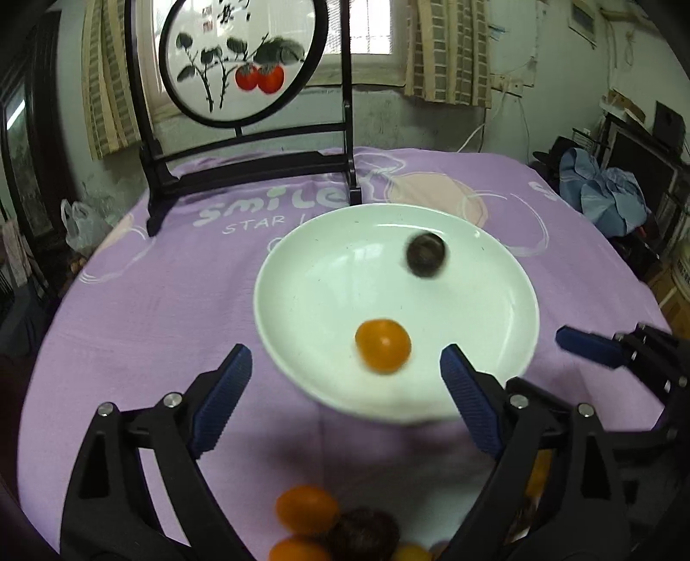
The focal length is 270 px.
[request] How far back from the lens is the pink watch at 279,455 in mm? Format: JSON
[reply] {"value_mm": null}
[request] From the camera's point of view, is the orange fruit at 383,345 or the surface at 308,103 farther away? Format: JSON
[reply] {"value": "surface at 308,103"}
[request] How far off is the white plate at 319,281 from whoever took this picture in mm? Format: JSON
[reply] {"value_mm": 256}
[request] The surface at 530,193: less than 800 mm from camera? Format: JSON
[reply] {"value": true}
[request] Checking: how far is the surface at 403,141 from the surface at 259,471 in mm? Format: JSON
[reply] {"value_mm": 1093}
